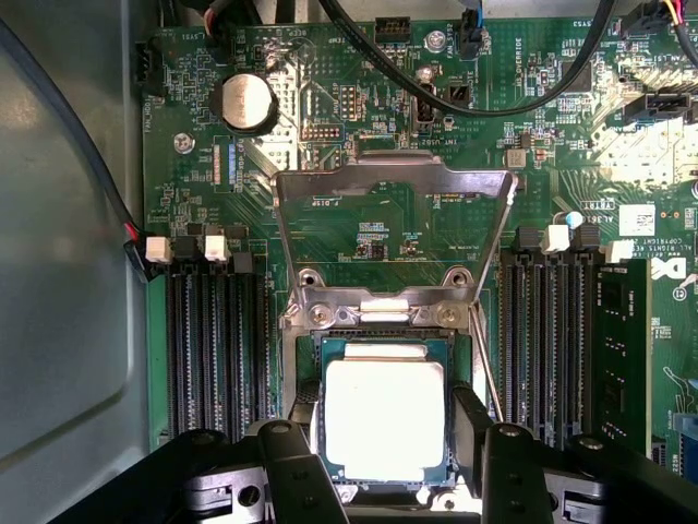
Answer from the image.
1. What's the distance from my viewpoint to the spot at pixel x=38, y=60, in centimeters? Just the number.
11.3
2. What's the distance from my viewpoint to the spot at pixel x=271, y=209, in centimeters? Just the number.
16.2
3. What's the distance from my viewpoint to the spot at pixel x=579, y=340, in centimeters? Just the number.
15.5
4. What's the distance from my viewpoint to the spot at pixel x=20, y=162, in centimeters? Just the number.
10.7
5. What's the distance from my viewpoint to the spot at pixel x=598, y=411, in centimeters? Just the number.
15.2
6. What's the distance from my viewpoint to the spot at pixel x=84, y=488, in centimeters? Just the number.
13.1
